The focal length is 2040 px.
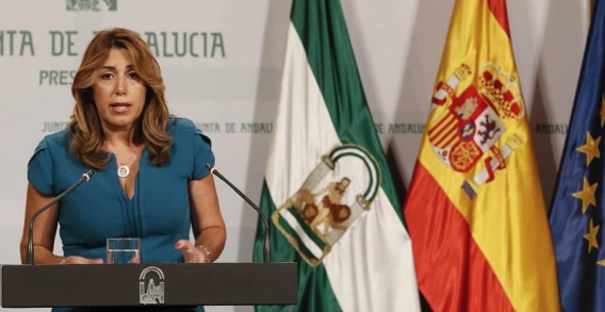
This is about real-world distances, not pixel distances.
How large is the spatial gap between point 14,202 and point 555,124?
115 inches

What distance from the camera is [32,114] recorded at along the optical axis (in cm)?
1066

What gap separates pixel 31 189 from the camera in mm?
5635

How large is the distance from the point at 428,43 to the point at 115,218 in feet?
18.9

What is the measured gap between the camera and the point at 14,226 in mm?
10700

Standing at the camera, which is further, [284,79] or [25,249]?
[284,79]

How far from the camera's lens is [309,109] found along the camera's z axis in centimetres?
1038

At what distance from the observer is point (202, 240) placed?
572cm

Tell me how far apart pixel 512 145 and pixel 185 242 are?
5.48m

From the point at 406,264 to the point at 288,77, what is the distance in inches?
44.7

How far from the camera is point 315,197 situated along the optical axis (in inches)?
407

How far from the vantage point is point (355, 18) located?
11.0 metres

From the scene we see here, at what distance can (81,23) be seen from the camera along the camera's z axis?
10720 millimetres

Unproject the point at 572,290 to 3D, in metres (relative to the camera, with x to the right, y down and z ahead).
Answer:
(1.36, 0.68, 10.27)

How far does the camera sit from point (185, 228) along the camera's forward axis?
5.68 m

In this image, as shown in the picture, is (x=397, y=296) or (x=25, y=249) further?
(x=397, y=296)

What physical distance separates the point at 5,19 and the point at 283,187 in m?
1.75

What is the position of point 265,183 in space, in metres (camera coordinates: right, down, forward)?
(-0.19, 0.14, 10.33)

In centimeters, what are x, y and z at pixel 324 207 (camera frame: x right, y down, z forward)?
(11, 26, 1036)

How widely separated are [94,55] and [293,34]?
499cm
